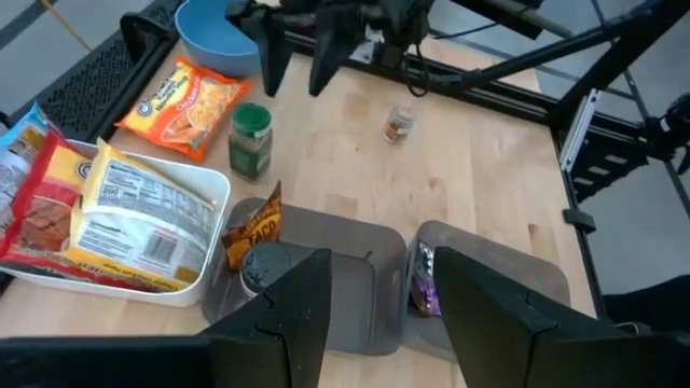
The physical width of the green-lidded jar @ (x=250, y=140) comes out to 5.2 cm.
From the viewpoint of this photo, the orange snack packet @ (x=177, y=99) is 47.8 cm away.
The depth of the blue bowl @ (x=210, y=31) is 56.2 cm.
